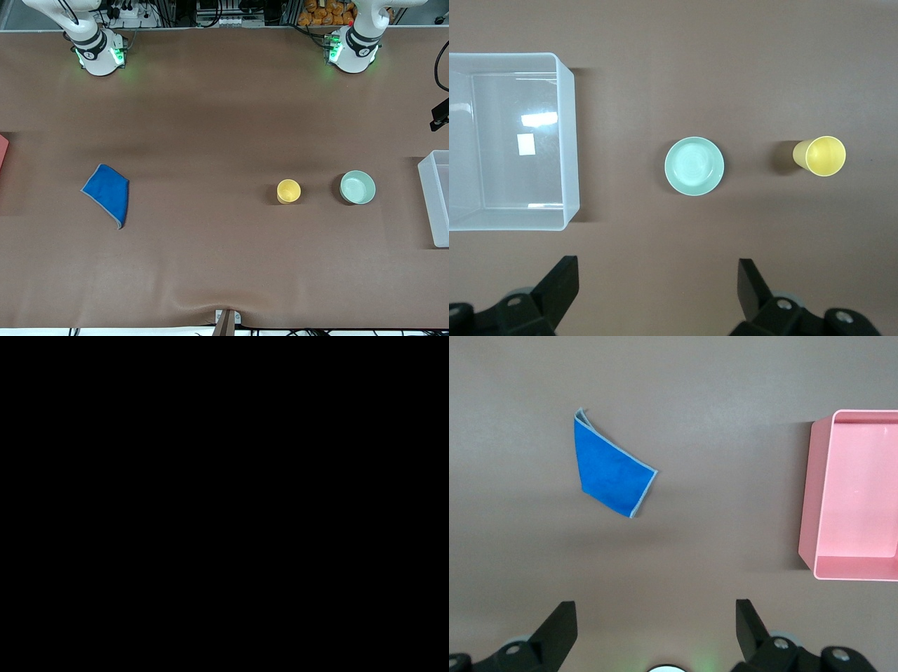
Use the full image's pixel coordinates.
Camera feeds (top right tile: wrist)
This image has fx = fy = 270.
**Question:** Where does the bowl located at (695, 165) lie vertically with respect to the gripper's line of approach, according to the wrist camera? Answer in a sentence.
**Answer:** Move 1.4 inches up.

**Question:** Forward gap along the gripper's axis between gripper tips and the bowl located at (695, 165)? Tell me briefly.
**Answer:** Still 17.0 inches.

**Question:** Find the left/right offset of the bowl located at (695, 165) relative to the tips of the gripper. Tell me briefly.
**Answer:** Maybe 2.0 inches to the right.

